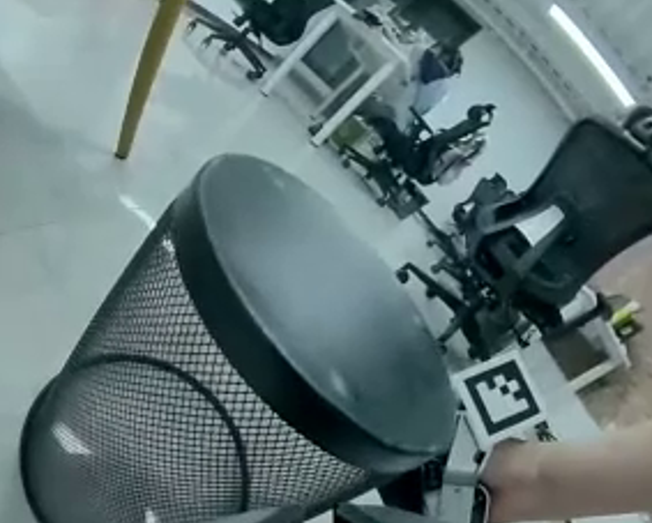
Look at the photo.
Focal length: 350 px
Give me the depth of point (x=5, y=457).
About 7.2in.
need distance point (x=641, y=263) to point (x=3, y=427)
About 159.8in, straight-line.
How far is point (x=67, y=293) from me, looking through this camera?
Estimated at 13.2in.
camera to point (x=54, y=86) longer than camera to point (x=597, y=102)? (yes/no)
no
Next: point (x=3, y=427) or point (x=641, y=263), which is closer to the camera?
It's point (x=3, y=427).
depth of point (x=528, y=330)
About 56.0in.
